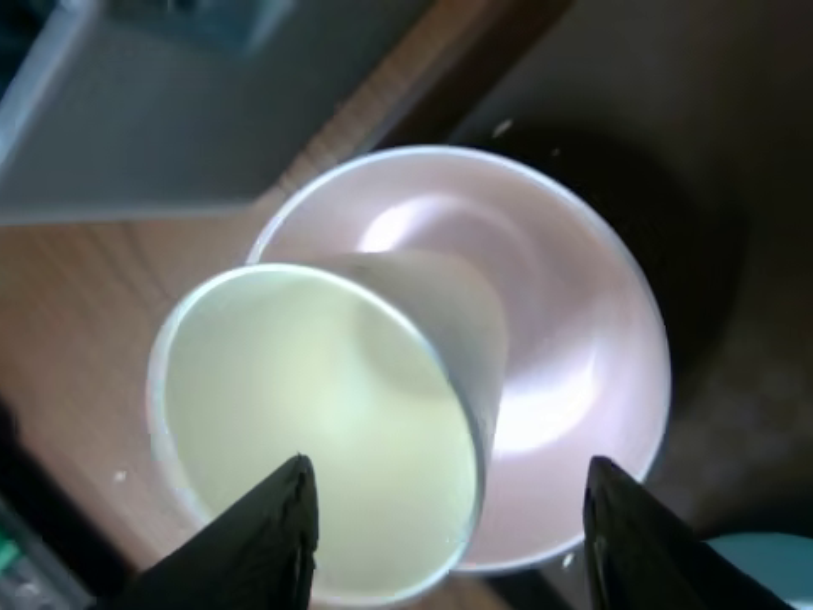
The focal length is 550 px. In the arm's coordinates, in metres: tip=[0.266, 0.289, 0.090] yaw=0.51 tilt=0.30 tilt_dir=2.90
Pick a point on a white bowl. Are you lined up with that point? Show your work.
White bowl: pixel (568, 373)
Going straight down, the gripper lands at: (504, 355)
Gap right in the picture ~ 0.020 m
Gap up in the picture ~ -0.002 m
Picture right, in the arm's axes = (cos(yaw), sin(yaw)) = (cos(0.51), sin(0.51)) = (0.873, 0.488)
Picture up, in the arm's axes = (-sin(yaw), cos(yaw)) = (-0.488, 0.873)
Move = gap right * picture right + gap up * picture up = 0.020 * (0.873, 0.488) + (-0.002) * (-0.488, 0.873) = (0.018, 0.008) m
Target = tip + move = (0.266, 0.289) + (0.018, 0.008) = (0.284, 0.297) m
Distance to move = sqrt(0.018**2 + 0.008**2) = 0.01970 m
Lined up (within 0.02 m)? 0.01970 < 0.02, so yes
